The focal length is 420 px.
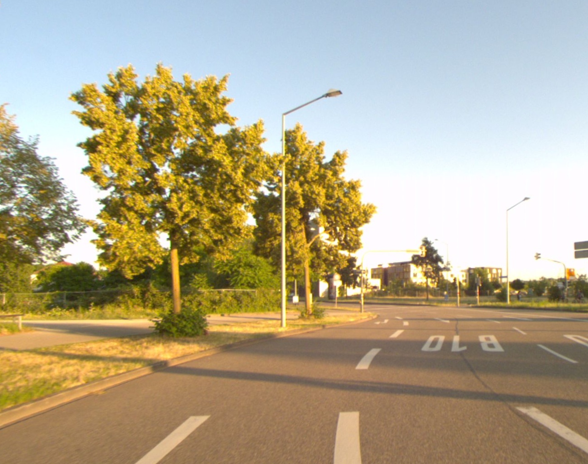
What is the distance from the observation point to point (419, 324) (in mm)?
19369

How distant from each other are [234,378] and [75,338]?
975 cm

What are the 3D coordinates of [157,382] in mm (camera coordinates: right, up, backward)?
(-2518, -2892, -8313)

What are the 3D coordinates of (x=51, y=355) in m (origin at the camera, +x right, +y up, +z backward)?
(-6.24, -3.38, -12.27)

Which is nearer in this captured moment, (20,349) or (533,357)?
(533,357)

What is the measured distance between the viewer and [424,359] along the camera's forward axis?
9028 millimetres

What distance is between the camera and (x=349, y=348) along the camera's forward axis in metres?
11.8

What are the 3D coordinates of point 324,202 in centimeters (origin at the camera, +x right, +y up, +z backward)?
(177, 147, -2180)

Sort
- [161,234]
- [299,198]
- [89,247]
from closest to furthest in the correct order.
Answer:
[89,247]
[161,234]
[299,198]

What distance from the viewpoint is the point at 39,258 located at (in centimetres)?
1803

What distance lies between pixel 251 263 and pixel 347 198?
62.0 ft

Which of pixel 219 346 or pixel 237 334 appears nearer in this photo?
pixel 219 346

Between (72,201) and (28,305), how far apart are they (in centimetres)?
1611

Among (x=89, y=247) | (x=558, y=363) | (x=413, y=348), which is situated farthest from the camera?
(x=89, y=247)

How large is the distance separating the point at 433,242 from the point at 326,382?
213 ft

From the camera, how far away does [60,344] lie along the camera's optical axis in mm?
14377

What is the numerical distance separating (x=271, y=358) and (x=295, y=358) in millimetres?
656

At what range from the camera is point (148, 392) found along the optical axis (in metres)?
7.71

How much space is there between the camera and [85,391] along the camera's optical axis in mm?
7567

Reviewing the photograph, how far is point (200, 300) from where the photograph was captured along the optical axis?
31.3m

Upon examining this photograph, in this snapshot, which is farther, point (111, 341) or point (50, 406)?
point (111, 341)

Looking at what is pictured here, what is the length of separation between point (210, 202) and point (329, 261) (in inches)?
486

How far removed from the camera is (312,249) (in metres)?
24.8
